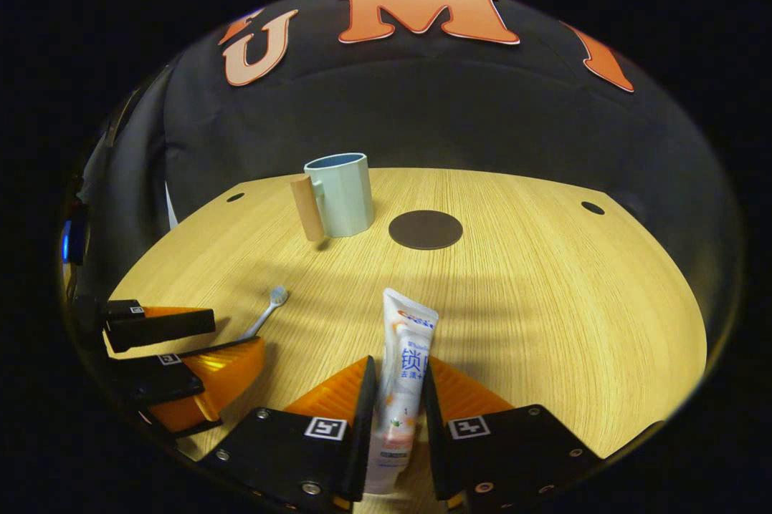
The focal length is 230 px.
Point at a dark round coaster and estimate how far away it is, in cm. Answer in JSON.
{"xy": [423, 228], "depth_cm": 26.4}
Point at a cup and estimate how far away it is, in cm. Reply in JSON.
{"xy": [330, 189], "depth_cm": 21.7}
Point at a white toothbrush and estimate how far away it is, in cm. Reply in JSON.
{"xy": [279, 293], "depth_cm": 19.0}
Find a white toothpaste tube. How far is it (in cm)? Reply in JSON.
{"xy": [410, 319], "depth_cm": 15.0}
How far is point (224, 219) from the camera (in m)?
0.367
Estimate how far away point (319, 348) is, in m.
0.155
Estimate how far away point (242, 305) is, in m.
0.191
